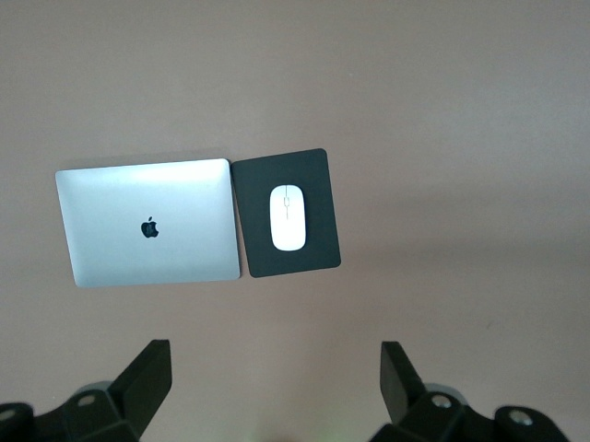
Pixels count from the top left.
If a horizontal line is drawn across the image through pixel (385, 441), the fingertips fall above it.
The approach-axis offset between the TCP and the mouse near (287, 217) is 17.5 inches.
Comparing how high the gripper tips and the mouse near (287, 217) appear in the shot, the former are lower.
